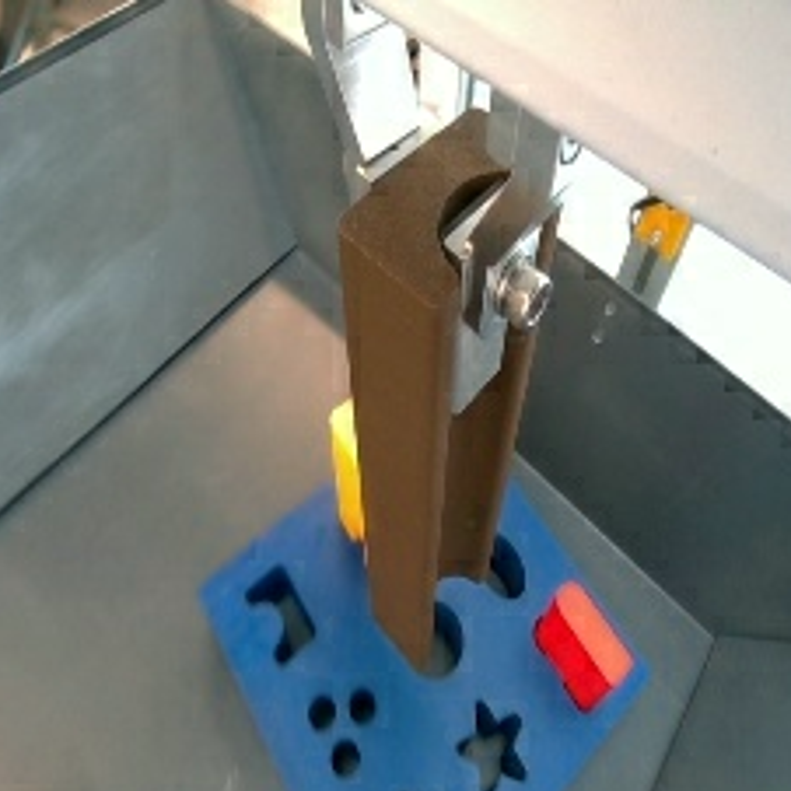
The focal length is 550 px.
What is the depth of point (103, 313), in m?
0.49
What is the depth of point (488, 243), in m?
0.11
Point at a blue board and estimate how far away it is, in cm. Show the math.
Position in the image: (372, 750)
Endpoints: (280, 774), (578, 571)
Apparent size = √((578 − 280)² + (774 − 571)²) = 361 px
True size ≈ 23.2 cm
Distance from the camera = focal length × true size ÷ apparent size = 550 × 23.2 ÷ 361 = 35.3 cm
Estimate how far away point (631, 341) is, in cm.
39.6
